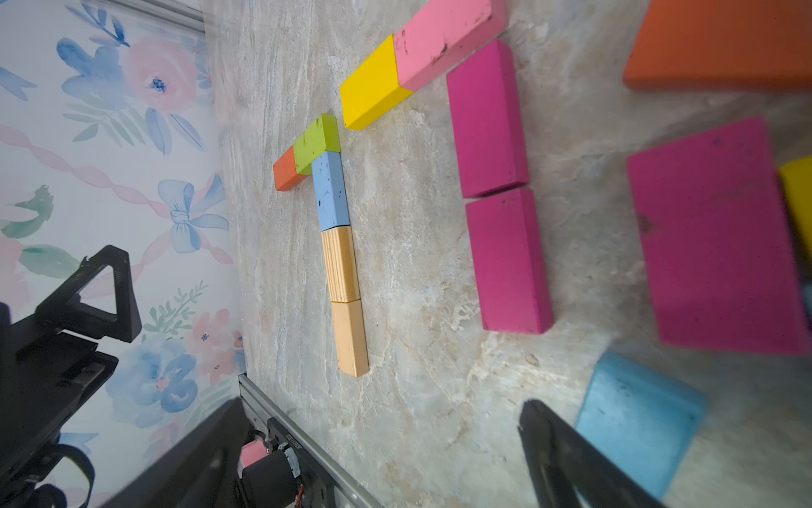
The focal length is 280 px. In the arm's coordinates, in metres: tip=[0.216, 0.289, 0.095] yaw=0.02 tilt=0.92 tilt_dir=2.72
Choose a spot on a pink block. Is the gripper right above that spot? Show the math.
Pink block: at (503, 223)
Where the gripper would land: (512, 346)
Offset right in the picture ≈ -0.001 m
Offset up in the picture ≈ 0.059 m
Picture right, in the arm's axes = (cos(yaw), sin(yaw)) = (cos(0.02), sin(0.02)) = (1.000, 0.020)
Picture up, in the arm's axes = (-sin(yaw), cos(yaw)) = (-0.020, 1.000)
Move = offset right × picture right + offset up × picture up = -0.001 × (1.000, 0.020) + 0.059 × (-0.020, 1.000) = (-0.002, 0.059) m
New position = tip + move = (0.216, 0.289) + (-0.002, 0.059) = (0.214, 0.348) m
Length of the move = √((-0.002)² + 0.059²) = 0.059 m
Lined up (within 0.02 m)? 0.059 ≥ 0.02, so no
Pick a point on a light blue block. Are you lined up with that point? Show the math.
Light blue block: at (641, 415)
Where the gripper would land: (512, 346)
Offset right in the picture ≈ 0.053 m
Offset up in the picture ≈ -0.004 m
Picture right, in the arm's axes = (cos(yaw), sin(yaw)) = (cos(0.02), sin(0.02)) = (1.000, 0.020)
Picture up, in the arm's axes = (-sin(yaw), cos(yaw)) = (-0.020, 1.000)
Move = offset right × picture right + offset up × picture up = 0.053 × (1.000, 0.020) + (-0.004) × (-0.020, 1.000) = (0.053, -0.003) m
New position = tip + move = (0.216, 0.289) + (0.053, -0.003) = (0.269, 0.286) m
Length of the move = √(0.053² + (-0.003)²) = 0.053 m
Lined up (within 0.02 m)? 0.053 ≥ 0.02, so no
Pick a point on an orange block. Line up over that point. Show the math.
Orange block: at (709, 45)
Where the gripper would land: (512, 346)
Offset right in the picture ≈ 0.058 m
Offset up in the picture ≈ 0.108 m
Picture right, in the arm's axes = (cos(yaw), sin(yaw)) = (cos(0.02), sin(0.02)) = (1.000, 0.020)
Picture up, in the arm's axes = (-sin(yaw), cos(yaw)) = (-0.020, 1.000)
Move = offset right × picture right + offset up × picture up = 0.058 × (1.000, 0.020) + 0.108 × (-0.020, 1.000) = (0.056, 0.109) m
New position = tip + move = (0.216, 0.289) + (0.056, 0.109) = (0.272, 0.398) m
Length of the move = √(0.056² + 0.109²) = 0.123 m
Lined up to begin with (within 0.02 m)? 0.123 ≥ 0.02, so no
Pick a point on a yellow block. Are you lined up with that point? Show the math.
Yellow block: at (373, 92)
Where the gripper would land: (512, 346)
Offset right in the picture ≈ -0.096 m
Offset up in the picture ≈ 0.140 m
Picture right, in the arm's axes = (cos(yaw), sin(yaw)) = (cos(0.02), sin(0.02)) = (1.000, 0.020)
Picture up, in the arm's axes = (-sin(yaw), cos(yaw)) = (-0.020, 1.000)
Move = offset right × picture right + offset up × picture up = -0.096 × (1.000, 0.020) + 0.140 × (-0.020, 1.000) = (-0.099, 0.138) m
New position = tip + move = (0.216, 0.289) + (-0.099, 0.138) = (0.117, 0.427) m
Length of the move = √((-0.099)² + 0.138²) = 0.170 m
Lined up (within 0.02 m)? 0.170 ≥ 0.02, so no
